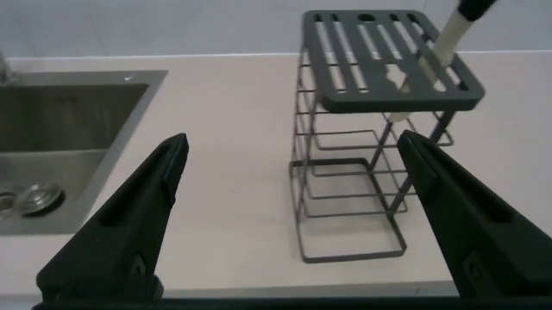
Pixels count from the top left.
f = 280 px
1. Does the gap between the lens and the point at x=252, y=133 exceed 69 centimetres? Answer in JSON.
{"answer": false}
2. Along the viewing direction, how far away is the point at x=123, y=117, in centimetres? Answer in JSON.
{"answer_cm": 62.7}
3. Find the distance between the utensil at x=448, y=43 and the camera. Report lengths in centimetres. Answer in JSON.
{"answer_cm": 20.6}
